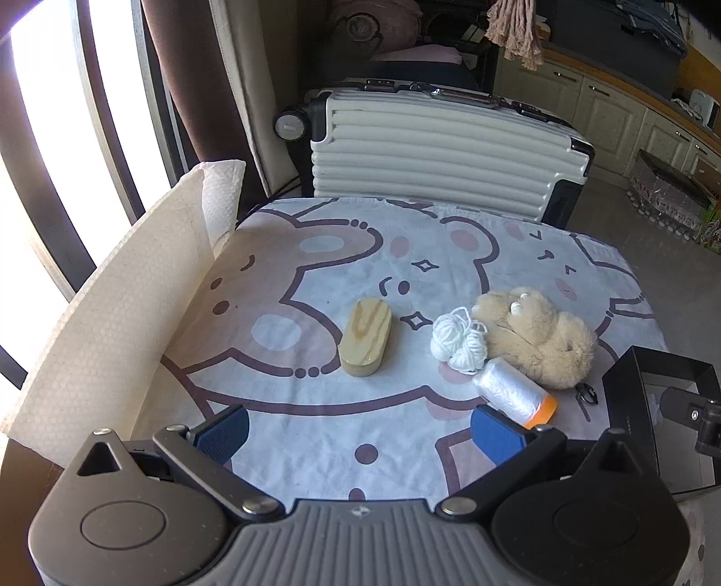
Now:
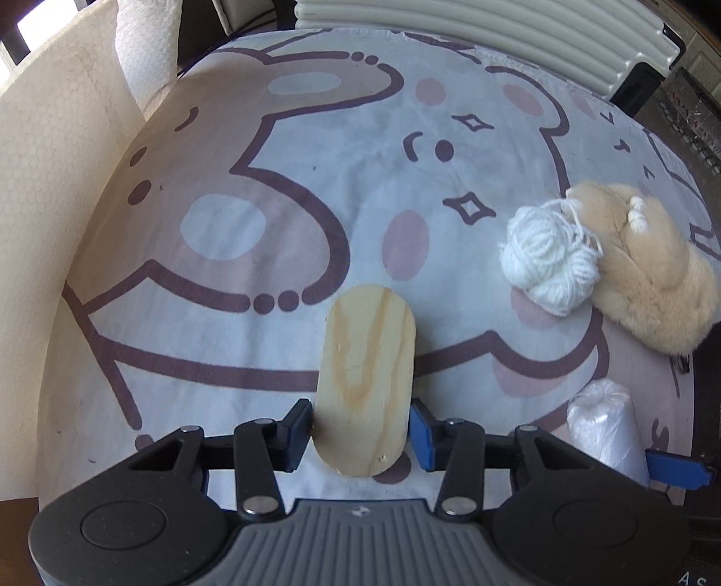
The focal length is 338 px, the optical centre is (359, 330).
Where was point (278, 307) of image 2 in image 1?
[308, 375]
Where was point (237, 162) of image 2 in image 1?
[283, 296]
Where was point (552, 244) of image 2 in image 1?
[451, 332]
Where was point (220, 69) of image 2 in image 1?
[265, 227]
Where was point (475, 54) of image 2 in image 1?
[433, 210]
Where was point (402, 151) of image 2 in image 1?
[378, 290]
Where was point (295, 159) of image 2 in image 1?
[317, 296]
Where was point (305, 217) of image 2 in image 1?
[323, 329]
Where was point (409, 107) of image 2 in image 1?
[385, 260]
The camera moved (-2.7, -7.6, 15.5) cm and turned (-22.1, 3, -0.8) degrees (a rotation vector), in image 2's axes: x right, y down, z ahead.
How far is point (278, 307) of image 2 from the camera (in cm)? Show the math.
Same point in image 1: (308, 375)
Lens distortion: small
Without the rotation = (308, 375) rotated by (22.1, -3, 0.8) degrees = (288, 241)
Shift in y = 241 - 307 = -66 px
Pixels from centre = 241 - 330 = -89 px
Depth = (focal length · move down - pixels from centre · move ahead) / shift = (338 · (-7.6) - (-89) · 15.5) / (-66) = (-2568.8 - (-1379.5)) / (-66) = -1189.3 / (-66) = 18.0 cm
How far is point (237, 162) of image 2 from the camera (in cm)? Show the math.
Same point in image 1: (283, 296)
Lens distortion: too large to triangulate
Depth ≈ 21.3 cm
